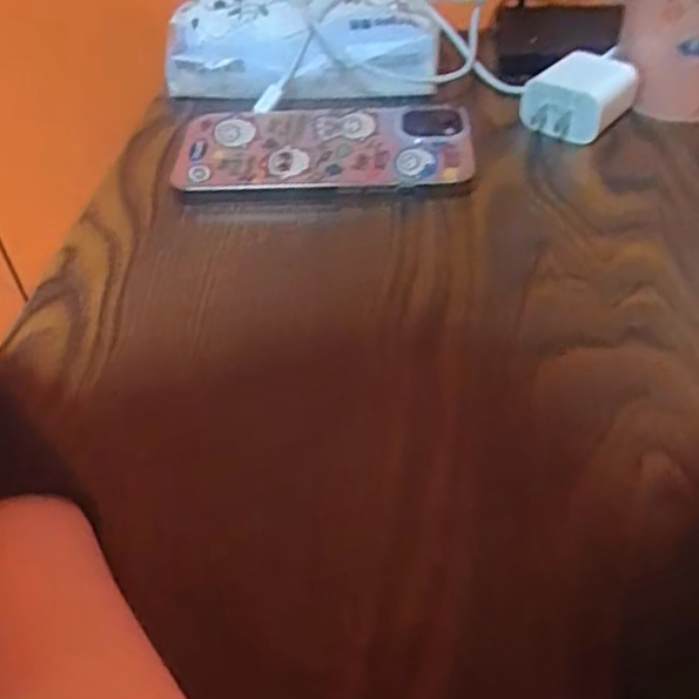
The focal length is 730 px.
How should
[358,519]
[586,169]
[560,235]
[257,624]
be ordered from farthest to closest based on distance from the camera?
[586,169] → [560,235] → [358,519] → [257,624]

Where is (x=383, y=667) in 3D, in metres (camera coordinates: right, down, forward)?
(0.009, 0.084, 0.193)

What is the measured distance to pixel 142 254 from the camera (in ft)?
1.06

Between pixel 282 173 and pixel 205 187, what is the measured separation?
0.04m

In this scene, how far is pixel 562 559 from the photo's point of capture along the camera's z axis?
21.3 centimetres

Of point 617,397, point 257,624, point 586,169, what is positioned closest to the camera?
point 257,624

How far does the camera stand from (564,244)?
0.31 meters

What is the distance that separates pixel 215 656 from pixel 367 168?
0.22 m

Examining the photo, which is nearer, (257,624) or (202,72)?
(257,624)

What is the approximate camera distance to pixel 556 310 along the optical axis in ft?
0.92

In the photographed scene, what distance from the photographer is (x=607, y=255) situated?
0.988 feet

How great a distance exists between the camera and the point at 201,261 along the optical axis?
1.024 ft

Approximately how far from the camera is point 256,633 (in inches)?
7.88

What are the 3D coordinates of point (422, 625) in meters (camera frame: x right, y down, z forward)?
(0.020, 0.076, 0.201)

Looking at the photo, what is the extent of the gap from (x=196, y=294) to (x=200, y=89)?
14.8 cm

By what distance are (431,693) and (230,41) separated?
328 mm

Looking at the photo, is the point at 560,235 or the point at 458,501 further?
the point at 560,235

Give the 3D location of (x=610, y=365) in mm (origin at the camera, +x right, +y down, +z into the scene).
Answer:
(93, 6, 262)

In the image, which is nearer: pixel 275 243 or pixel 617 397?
pixel 617 397

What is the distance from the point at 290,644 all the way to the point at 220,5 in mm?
318

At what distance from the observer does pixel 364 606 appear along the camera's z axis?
8.03 inches

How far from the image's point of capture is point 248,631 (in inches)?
7.90

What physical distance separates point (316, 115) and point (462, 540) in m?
0.23
